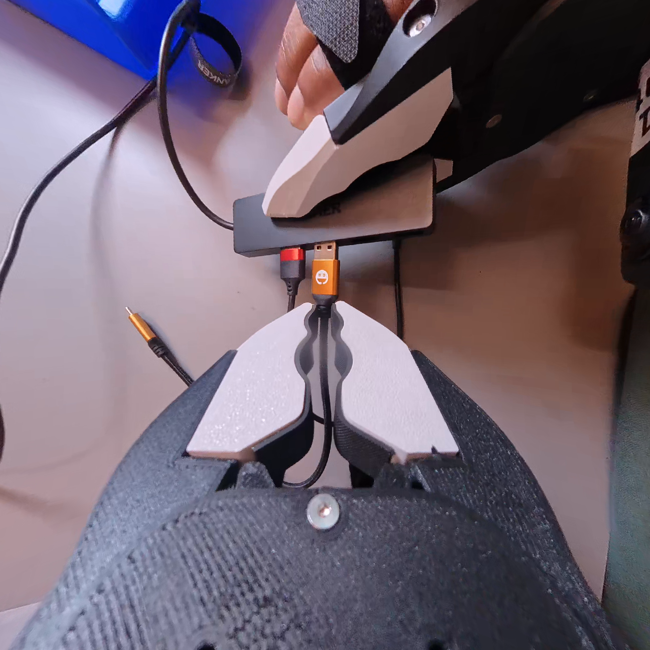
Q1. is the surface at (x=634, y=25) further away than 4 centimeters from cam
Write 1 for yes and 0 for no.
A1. 1

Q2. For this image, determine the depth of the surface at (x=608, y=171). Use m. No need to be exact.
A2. 0.18 meters.

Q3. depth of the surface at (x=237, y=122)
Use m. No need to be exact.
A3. 0.19 meters.

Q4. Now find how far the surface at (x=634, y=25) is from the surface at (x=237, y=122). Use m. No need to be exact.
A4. 0.19 meters.

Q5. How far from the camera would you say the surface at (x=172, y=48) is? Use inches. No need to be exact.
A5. 7 inches.

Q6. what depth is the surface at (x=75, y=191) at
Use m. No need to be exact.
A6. 0.19 meters.

